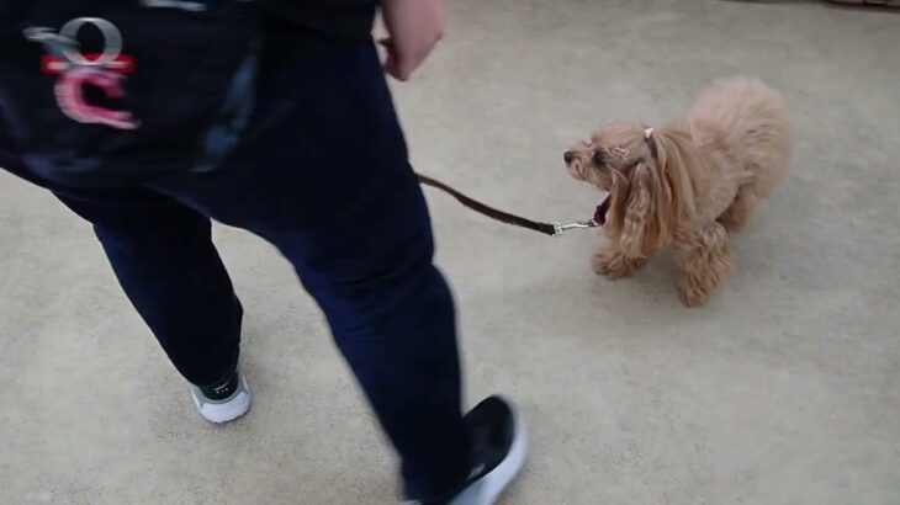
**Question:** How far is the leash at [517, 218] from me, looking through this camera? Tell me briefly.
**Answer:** Roughly 2.61 metres.

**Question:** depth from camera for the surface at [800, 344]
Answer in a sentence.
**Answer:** The surface at [800, 344] sits about 2.51 metres away.

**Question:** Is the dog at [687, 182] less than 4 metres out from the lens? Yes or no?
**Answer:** Yes

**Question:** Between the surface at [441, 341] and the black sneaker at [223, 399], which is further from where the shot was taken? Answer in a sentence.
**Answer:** The black sneaker at [223, 399] is further away.

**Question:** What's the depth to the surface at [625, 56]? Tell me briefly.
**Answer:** Close to 3.12 metres.

